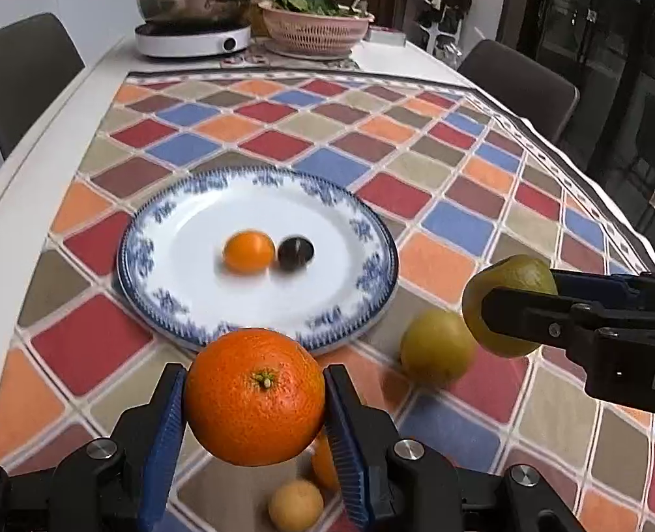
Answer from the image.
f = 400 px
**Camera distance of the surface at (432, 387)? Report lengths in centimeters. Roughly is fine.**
around 25 cm

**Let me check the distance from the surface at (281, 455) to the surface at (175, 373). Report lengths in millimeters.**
around 37 mm

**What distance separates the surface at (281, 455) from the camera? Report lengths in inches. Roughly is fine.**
around 4 in

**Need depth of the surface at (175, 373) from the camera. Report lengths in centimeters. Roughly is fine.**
around 10 cm

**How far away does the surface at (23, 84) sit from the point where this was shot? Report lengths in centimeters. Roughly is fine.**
around 59 cm

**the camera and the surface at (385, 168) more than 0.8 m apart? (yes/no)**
no

